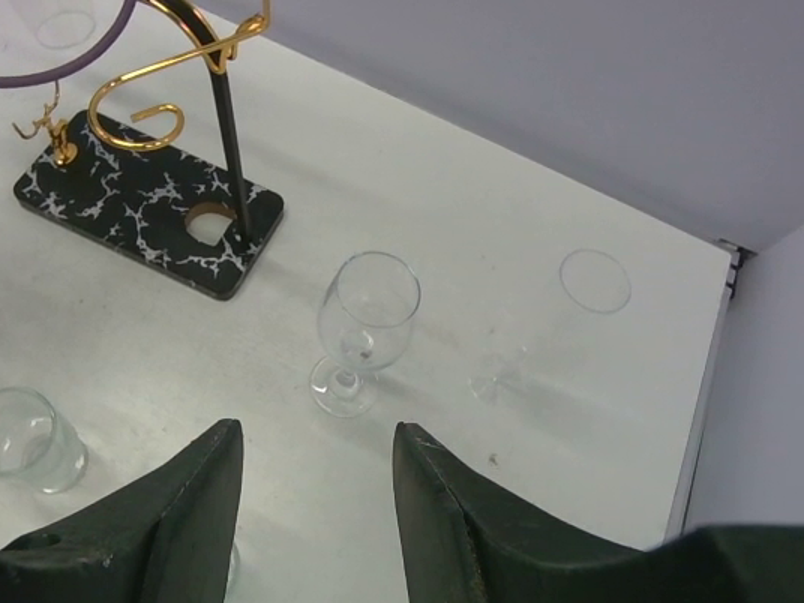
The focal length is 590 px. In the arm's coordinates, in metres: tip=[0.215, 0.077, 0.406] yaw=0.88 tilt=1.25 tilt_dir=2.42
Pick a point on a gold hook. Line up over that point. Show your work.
Gold hook: pixel (257, 23)
Spot straight below the gripper: (280, 548)
Gap right in the image ≈ -0.030 m
Gap up in the image ≈ 0.297 m
Image right, in the arm's axes = (cos(yaw), sin(yaw)) = (cos(0.88), sin(0.88)) = (0.637, 0.771)
Image up, in the arm's axes = (-sin(yaw), cos(yaw)) = (-0.771, 0.637)
Move = gap right × image right + gap up × image up = -0.030 × (0.637, 0.771) + 0.297 × (-0.771, 0.637) = (-0.248, 0.166) m
Goal = tip + move = (0.215, 0.077) + (-0.248, 0.166) = (-0.033, 0.243) m
Distance to move = √((-0.248)² + 0.166²) = 0.298 m
Lined up to begin with (within 0.02 m)? 0.298 ≥ 0.02, so no
